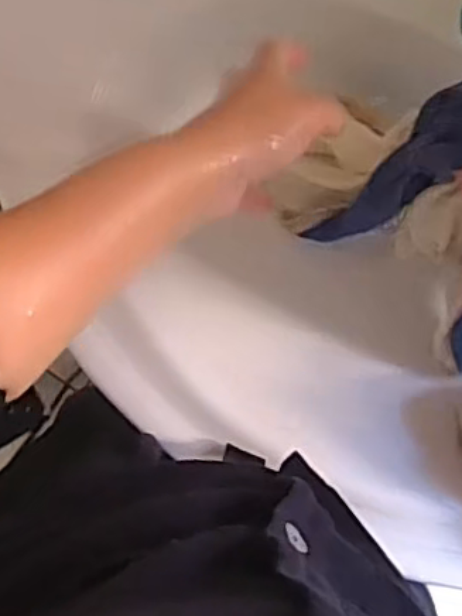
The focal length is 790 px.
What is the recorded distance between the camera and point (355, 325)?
2.364 ft

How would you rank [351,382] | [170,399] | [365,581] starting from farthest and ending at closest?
[351,382], [170,399], [365,581]

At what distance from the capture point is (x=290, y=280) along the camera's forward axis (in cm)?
72.1

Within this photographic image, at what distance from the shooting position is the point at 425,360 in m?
0.710

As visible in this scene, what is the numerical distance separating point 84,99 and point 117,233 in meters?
0.313

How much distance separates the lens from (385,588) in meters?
0.403

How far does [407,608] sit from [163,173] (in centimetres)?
25.1

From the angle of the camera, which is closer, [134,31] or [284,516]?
[284,516]

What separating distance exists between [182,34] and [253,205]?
163mm

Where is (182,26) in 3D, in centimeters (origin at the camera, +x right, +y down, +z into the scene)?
(-3.9, -23.0, 63.9)

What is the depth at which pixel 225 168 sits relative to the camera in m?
0.387

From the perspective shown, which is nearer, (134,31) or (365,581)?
(365,581)

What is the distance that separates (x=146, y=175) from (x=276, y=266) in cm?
36.5

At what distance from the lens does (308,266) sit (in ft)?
2.373

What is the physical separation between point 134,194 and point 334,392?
0.365 metres

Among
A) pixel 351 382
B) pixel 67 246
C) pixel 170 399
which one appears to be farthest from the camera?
pixel 351 382

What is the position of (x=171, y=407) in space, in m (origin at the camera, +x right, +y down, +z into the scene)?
(-0.045, 0.074, 0.595)

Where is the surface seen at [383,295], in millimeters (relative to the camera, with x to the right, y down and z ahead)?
(138, -11, 722)

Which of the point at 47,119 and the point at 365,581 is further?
the point at 47,119

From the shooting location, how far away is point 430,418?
2.172 ft

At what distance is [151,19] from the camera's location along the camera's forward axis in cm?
63.4

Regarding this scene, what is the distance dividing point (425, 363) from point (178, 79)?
1.076 ft

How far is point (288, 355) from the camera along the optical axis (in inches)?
27.14
